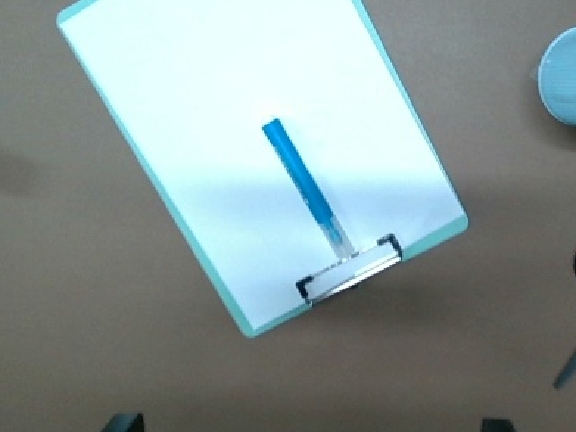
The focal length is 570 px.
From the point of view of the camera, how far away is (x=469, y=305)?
1.607 ft

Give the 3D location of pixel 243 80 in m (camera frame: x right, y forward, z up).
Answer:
(-0.035, 0.472, 0.110)

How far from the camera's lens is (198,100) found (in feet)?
1.571

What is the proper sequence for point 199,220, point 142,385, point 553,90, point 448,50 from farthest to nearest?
point 142,385
point 199,220
point 448,50
point 553,90

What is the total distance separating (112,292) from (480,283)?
32.4cm

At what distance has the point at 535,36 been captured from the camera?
1.447 feet

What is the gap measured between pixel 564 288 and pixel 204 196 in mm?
324

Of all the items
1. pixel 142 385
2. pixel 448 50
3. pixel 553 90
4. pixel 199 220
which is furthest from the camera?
pixel 142 385

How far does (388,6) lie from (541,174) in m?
0.188

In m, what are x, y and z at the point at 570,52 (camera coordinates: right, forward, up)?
(0.202, 0.387, 0.117)

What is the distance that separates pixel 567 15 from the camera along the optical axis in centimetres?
43.5

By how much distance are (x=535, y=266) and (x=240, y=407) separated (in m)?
0.296

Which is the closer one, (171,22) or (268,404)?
(171,22)

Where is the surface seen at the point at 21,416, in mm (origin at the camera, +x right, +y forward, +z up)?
(-245, 553, -186)

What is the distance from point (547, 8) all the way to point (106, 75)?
0.360 m

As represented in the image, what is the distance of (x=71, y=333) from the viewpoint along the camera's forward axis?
1.745 feet

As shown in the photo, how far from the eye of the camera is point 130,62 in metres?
0.479

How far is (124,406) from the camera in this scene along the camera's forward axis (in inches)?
21.30

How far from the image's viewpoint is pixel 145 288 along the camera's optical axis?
517 millimetres

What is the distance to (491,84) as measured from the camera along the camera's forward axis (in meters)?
0.452

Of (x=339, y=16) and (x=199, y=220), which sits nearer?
(x=339, y=16)

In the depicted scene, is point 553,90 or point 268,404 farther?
point 268,404

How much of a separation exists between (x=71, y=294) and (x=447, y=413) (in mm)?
355
